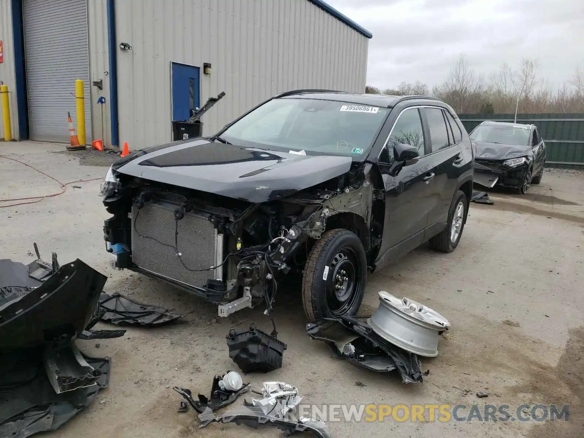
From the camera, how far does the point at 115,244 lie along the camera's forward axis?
4012mm

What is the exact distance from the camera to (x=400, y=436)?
8.91 feet

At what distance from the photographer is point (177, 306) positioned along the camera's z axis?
4.12 m

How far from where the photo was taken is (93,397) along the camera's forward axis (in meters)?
2.79

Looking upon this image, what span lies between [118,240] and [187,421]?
1888 millimetres

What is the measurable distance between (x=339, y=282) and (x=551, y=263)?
3.85 metres

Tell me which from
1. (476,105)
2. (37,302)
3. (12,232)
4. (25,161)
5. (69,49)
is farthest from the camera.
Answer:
(476,105)

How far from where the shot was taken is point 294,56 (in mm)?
16391

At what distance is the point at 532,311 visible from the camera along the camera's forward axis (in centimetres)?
464

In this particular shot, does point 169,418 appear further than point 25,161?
No

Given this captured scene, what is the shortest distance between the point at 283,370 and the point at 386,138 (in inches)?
89.2

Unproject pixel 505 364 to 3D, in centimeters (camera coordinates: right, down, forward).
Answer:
(163, 111, 361)

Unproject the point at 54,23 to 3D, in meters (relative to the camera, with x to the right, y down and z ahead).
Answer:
(-6.25, -5.14, 12.44)

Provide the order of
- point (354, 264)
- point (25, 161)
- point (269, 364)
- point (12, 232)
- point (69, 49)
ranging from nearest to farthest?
point (269, 364) → point (354, 264) → point (12, 232) → point (25, 161) → point (69, 49)

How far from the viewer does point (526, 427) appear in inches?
113

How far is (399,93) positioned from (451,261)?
27473 millimetres

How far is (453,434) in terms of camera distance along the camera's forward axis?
276cm

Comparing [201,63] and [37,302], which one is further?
[201,63]

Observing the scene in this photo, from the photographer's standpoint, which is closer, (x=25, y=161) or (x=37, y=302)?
(x=37, y=302)

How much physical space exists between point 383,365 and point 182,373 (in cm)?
136

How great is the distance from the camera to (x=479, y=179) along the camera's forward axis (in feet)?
38.8

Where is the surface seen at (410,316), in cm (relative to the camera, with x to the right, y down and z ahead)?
(84, 69, 333)

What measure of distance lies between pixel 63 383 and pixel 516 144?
12547 millimetres
